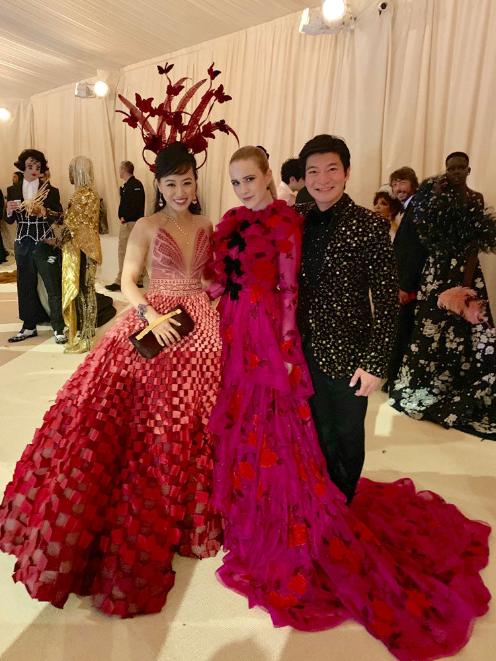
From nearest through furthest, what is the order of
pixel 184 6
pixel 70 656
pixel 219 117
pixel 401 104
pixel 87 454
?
pixel 70 656 → pixel 87 454 → pixel 401 104 → pixel 184 6 → pixel 219 117

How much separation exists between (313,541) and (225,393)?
2.00 ft

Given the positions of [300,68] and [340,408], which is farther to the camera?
[300,68]

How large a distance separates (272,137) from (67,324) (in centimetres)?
292

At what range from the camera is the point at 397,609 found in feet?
4.81

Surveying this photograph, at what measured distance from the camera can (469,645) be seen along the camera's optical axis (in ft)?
4.61

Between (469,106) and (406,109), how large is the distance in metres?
0.52

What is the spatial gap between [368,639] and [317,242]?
1282 mm

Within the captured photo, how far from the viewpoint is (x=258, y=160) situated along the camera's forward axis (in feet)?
4.80

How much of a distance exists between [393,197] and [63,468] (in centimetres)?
293

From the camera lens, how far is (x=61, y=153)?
833cm

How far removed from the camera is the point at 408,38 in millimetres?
3660

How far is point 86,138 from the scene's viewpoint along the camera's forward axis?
764cm

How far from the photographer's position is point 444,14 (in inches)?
137

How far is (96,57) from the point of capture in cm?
625

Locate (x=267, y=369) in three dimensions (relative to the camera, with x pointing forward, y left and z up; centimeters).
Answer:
(154, -7, -13)

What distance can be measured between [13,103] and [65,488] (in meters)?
9.82

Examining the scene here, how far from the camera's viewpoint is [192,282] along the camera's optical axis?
1938mm

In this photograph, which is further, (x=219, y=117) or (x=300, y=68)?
(x=219, y=117)

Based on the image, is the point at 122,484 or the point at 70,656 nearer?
the point at 70,656

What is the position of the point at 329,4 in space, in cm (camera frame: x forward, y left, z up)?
(365, -66, 266)

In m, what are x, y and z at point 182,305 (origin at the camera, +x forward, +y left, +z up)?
(1.89, 0.28, 0.10)

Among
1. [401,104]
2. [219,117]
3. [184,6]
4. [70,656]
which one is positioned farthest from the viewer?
[219,117]
